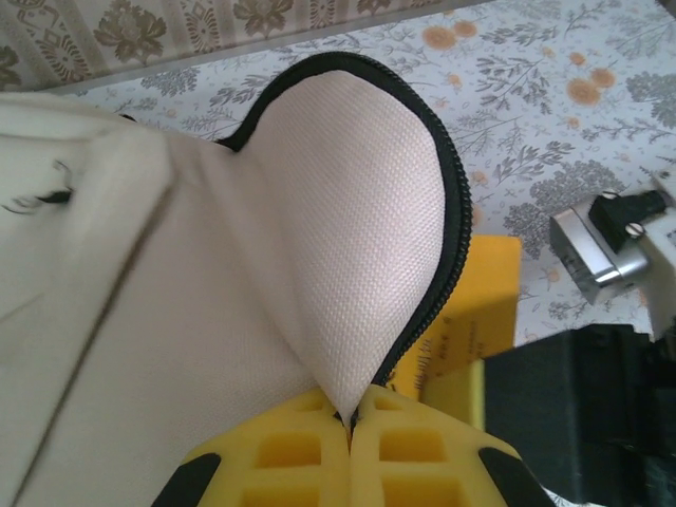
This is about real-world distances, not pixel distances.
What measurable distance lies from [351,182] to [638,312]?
0.402 meters

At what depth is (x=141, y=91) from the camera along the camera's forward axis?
41.8cm

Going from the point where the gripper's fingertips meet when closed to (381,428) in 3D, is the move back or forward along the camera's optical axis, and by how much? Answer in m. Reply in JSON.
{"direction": "back", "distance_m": 0.023}

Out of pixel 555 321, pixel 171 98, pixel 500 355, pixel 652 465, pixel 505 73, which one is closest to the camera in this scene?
pixel 652 465

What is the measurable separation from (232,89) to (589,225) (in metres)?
0.372

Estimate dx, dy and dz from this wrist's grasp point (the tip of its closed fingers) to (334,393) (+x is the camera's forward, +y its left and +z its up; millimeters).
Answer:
(-16, 3, 8)

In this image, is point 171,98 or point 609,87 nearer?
point 171,98

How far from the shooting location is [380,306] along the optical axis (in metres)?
0.079

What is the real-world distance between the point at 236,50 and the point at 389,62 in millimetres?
174

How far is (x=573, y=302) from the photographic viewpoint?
371 mm

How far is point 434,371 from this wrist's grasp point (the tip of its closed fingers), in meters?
0.131

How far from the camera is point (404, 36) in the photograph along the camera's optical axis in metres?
0.487

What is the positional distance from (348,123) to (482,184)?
0.356 metres

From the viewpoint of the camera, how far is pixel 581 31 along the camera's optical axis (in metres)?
0.525

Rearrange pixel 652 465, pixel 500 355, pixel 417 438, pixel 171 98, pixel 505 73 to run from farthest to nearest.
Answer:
pixel 505 73, pixel 171 98, pixel 500 355, pixel 652 465, pixel 417 438

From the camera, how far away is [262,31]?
0.476 m

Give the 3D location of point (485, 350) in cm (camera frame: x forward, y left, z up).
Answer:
(20.4, -7.1, -4.8)

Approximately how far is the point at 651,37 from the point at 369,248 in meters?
0.665

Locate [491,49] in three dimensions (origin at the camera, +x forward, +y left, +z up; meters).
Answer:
(0.494, -0.182, 0.248)

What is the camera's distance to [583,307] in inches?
14.58

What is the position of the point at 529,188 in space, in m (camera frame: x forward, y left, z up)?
(0.417, -0.191, 0.067)

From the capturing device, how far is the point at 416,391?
216mm

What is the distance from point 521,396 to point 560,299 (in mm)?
253

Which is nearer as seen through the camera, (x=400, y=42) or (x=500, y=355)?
(x=500, y=355)

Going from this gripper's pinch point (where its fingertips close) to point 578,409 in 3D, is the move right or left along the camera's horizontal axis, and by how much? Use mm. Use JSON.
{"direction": "right", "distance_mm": 81}

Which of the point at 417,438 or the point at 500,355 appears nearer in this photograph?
the point at 417,438

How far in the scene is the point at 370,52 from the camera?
471 mm
